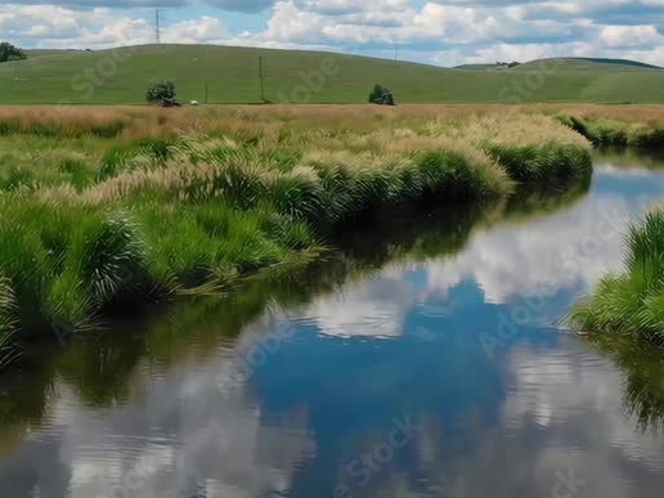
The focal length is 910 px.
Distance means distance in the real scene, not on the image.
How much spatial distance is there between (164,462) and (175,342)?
12.8 ft

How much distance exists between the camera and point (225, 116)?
3945cm

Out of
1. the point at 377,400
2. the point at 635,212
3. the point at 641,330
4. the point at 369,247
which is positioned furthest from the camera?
the point at 635,212

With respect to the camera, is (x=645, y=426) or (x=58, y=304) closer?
(x=645, y=426)

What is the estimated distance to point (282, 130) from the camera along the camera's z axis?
28.8 metres

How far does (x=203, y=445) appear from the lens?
7.78 metres

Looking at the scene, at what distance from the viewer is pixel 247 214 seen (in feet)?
55.1

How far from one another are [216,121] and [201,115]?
789 cm

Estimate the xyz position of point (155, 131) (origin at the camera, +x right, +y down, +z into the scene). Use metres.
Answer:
(-5.39, -3.59, 28.57)

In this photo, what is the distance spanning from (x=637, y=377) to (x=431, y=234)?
1038cm

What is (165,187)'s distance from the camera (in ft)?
54.0

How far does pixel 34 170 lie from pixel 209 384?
11034 millimetres

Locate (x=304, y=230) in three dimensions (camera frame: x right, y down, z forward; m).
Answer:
(-0.52, -0.35, 17.73)

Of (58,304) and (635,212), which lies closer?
(58,304)

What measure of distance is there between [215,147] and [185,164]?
207 centimetres

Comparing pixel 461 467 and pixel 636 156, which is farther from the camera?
pixel 636 156

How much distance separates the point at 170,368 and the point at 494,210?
50.0 ft

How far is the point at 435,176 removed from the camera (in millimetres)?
24487

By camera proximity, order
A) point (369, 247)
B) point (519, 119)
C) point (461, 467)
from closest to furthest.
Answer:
point (461, 467), point (369, 247), point (519, 119)

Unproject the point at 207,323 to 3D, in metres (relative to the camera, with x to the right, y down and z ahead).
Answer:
(-1.62, 0.98, 12.20)

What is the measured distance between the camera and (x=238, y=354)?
35.2ft

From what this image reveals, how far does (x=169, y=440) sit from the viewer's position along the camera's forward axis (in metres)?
7.92

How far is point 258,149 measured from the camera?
2088 centimetres
